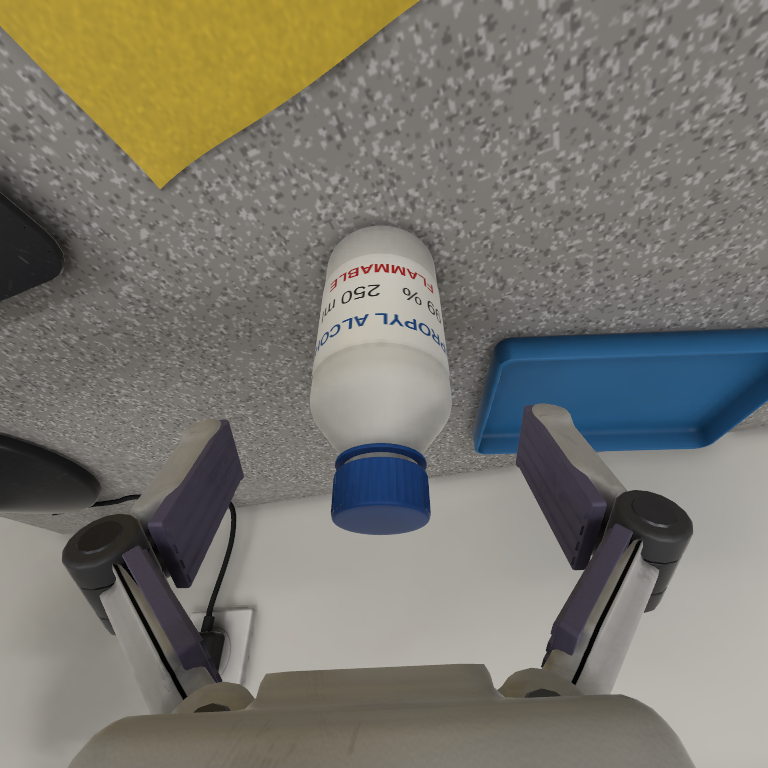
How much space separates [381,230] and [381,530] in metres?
0.134

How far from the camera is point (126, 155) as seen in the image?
6.60 inches

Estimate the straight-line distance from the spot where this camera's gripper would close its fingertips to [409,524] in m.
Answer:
0.031

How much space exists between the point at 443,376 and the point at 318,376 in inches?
1.89

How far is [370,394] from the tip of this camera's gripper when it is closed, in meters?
0.016

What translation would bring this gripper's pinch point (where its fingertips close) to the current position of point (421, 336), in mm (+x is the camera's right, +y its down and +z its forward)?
(17, -38, 16)

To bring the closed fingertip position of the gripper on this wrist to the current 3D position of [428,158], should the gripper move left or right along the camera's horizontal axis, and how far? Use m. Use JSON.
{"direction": "right", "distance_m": 0.021}

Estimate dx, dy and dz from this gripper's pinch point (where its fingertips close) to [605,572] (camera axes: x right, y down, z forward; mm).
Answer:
(45, 17, -60)

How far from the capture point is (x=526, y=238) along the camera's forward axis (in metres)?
0.200

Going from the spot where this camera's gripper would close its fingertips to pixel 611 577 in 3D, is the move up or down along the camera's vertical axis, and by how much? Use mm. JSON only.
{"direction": "down", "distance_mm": 17}

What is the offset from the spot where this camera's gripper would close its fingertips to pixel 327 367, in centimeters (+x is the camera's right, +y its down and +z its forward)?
(-1.9, -2.5, 1.2)

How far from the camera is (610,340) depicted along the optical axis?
248mm

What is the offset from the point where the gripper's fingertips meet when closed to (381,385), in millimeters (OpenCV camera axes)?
(1, -19, 1)

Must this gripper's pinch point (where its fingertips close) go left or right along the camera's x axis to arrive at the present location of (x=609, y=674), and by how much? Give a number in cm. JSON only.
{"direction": "right", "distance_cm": 4.0}

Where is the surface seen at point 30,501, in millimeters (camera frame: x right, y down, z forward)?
(-369, 123, 410)

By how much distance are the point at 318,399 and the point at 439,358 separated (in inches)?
1.94

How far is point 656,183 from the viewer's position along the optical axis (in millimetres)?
178

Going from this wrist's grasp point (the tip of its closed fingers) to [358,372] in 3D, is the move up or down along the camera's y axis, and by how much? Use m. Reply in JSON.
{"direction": "up", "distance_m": 0.023}

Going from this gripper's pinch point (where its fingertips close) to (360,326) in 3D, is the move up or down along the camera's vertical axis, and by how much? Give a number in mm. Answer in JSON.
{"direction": "up", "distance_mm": 41}

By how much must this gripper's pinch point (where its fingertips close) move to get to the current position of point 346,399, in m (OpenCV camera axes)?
(-0.011, -0.014, 0.004)
